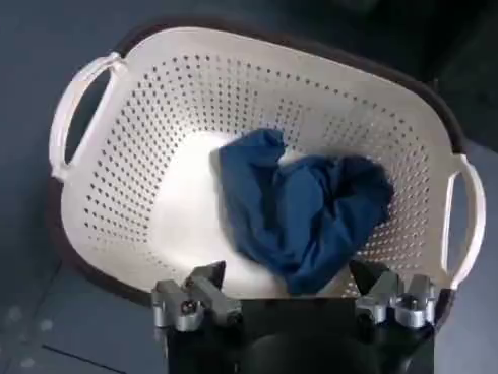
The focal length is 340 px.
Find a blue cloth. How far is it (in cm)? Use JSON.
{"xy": [308, 206], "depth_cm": 46.9}
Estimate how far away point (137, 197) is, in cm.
47.8
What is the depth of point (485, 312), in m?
0.538
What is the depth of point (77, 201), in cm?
34.1
